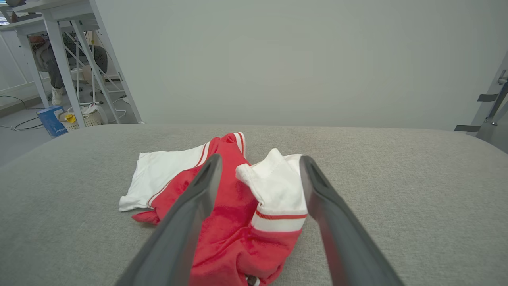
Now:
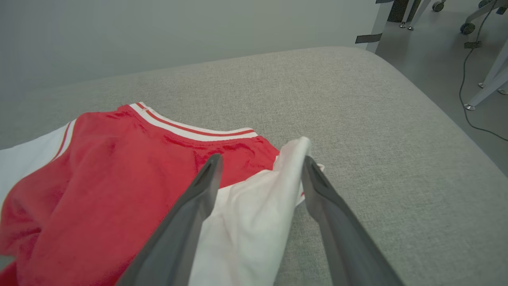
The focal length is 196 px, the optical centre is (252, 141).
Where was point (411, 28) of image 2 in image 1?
[494, 123]
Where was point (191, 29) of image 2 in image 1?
[312, 101]
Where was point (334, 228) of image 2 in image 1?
on the gripper
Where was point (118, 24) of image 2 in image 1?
[259, 91]
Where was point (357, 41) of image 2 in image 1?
[456, 129]
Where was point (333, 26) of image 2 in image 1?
[436, 114]
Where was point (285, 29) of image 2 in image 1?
[391, 111]
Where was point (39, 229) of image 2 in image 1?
hidden
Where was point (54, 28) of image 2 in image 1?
[212, 85]
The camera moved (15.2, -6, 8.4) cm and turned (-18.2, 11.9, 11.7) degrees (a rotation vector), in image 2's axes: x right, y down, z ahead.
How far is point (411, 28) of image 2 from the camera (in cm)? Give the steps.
Same point in image 1: (494, 123)
Lens distortion: too large to triangulate
Depth ≈ 113.4 cm
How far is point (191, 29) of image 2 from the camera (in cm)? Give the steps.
Same point in image 1: (312, 101)
Lens distortion: small
Corrected for the turn = (312, 101) rotated by (18.2, -11.9, -11.7) degrees = (258, 24)
Parallax in x = 258 - 191 = 67 px
Pixels from centre = 258 - 252 = 6 px
Depth = (focal length · move right - pixels from centre · move ahead) / parallax = (196 · 15.2 - 6 · 8.4) / 67 = (2979.2 - 50.4) / 67 = 2928.8 / 67 = 43.7 cm
